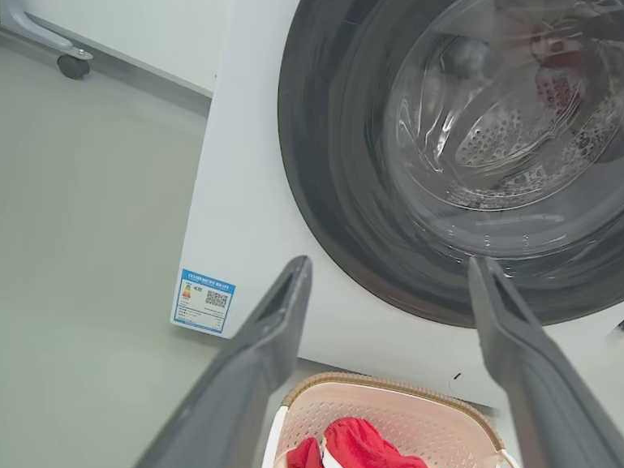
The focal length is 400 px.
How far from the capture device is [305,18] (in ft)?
1.14

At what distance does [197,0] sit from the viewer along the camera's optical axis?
3.351 feet

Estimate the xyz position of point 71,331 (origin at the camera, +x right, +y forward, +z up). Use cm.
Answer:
(-32.3, 59.5, -13.4)

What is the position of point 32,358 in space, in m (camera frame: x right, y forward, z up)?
(-0.347, 0.551, -0.157)

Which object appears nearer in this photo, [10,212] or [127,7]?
[10,212]

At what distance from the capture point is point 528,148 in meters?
0.43

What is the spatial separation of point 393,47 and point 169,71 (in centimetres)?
93.3

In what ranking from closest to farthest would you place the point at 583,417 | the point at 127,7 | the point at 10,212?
the point at 583,417 < the point at 10,212 < the point at 127,7

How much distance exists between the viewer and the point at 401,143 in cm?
42.6

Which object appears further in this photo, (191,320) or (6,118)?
(6,118)

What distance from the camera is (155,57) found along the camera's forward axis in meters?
1.13

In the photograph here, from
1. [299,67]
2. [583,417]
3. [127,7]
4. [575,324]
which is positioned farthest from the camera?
[127,7]

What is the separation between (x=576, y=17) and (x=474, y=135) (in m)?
0.15

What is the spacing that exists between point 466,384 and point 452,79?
1.569ft

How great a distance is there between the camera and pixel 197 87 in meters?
1.15

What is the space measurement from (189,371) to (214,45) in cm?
81.6

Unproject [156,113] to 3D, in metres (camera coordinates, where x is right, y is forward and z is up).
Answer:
(-0.394, 1.132, 0.311)

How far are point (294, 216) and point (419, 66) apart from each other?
21.4 cm

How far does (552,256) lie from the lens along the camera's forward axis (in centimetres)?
45.3

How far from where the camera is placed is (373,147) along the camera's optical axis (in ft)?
1.36

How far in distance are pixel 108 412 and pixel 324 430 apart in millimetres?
268

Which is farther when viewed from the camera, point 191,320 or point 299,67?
point 191,320

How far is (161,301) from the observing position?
0.68 meters
